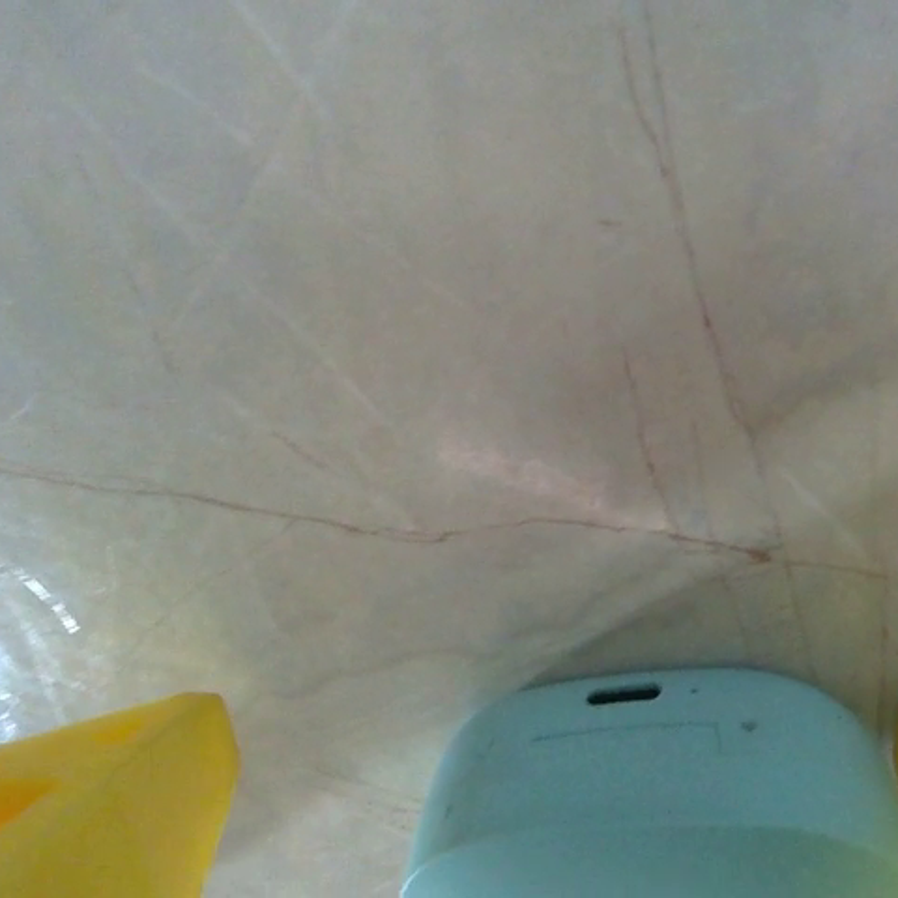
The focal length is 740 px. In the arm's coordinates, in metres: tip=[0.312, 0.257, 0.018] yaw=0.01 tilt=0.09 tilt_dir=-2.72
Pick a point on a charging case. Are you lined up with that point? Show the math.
Charging case: pixel (674, 786)
Where the gripper would land: (562, 728)
Offset right in the image: about 0.013 m
Offset up in the image: about 0.008 m (measured parallel to the ground, though from here the point appears below the landing spot)
Image right, in the arm's axes = (cos(yaw), sin(yaw)) = (cos(0.01), sin(0.01)) = (1.000, 0.010)
Image up, in the arm's axes = (-sin(yaw), cos(yaw)) = (-0.010, 1.000)
Move = offset right * image right + offset up * image up = 0.013 * (1.000, 0.010) + 0.008 * (-0.010, 1.000) = (0.013, 0.008) m
Goal = tip + move = (0.312, 0.257) + (0.013, 0.008) = (0.325, 0.265) m
Distance to move = sqrt(0.013^2 + 0.008^2) = 0.015 m
Lined up (within 0.02 m)? 0.015 < 0.02, so yes
